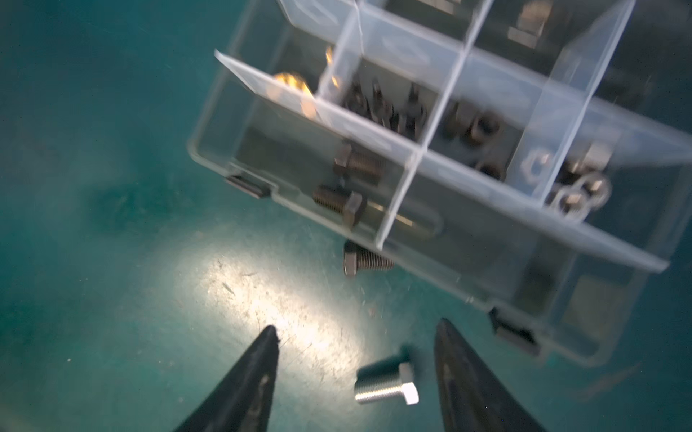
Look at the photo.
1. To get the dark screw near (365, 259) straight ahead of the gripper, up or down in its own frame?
Down.
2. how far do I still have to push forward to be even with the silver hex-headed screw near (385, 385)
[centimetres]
5.1 centimetres.
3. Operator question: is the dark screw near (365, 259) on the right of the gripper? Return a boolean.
True
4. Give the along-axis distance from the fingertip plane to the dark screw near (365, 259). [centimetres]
9.1 centimetres.
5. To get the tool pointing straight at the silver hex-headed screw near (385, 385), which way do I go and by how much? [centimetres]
2.7 centimetres to the right and 11.3 centimetres down.
